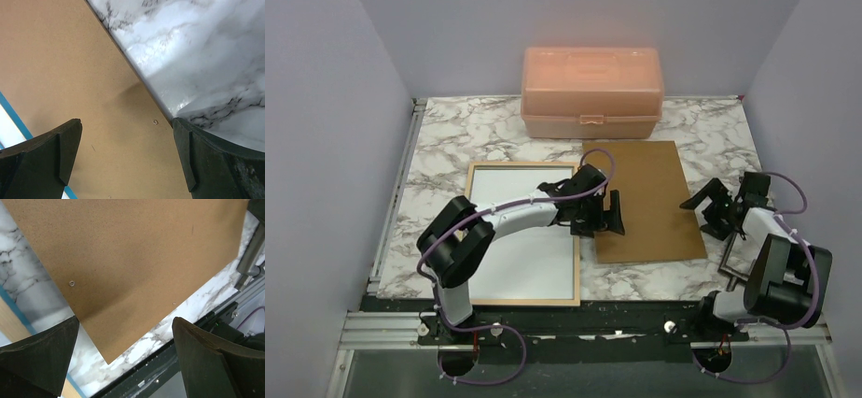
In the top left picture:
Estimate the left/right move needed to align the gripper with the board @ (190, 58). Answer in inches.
right by 1.9 in
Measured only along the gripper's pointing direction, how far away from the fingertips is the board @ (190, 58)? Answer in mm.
about 19 mm
